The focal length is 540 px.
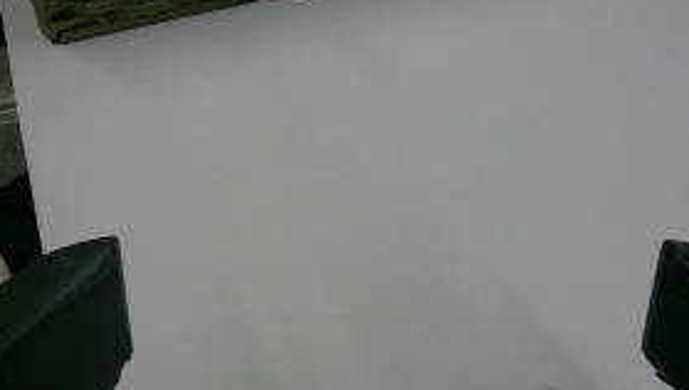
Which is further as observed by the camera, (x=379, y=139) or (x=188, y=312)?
(x=379, y=139)

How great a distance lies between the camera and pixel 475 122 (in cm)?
26.9

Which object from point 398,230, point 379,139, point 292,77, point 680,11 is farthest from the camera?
point 680,11

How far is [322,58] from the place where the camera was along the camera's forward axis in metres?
0.306

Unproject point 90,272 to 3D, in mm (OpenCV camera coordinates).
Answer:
(-35, 11, 74)

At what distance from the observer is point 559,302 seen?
7.65 inches

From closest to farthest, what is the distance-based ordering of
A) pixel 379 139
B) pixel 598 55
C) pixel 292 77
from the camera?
pixel 379 139 → pixel 292 77 → pixel 598 55

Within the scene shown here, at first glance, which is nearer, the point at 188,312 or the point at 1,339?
the point at 1,339

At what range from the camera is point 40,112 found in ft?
0.865

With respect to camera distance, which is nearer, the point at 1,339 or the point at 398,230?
the point at 1,339

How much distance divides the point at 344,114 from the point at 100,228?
12.5 centimetres

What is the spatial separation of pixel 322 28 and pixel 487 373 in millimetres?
230

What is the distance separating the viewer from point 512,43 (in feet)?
1.060

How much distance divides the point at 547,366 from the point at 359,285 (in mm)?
70

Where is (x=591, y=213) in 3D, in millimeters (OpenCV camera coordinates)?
(104, 8, 227)

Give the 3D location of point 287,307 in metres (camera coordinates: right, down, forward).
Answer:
(-0.020, 0.040, 0.189)

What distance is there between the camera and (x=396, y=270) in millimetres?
202

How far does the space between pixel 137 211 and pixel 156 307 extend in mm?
50

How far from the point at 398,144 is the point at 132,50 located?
16.4 cm

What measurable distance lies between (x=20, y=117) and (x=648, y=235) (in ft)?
0.951

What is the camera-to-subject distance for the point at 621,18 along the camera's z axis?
1.147 ft

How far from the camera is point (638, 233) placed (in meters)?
0.220

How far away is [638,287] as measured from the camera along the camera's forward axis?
0.200 m
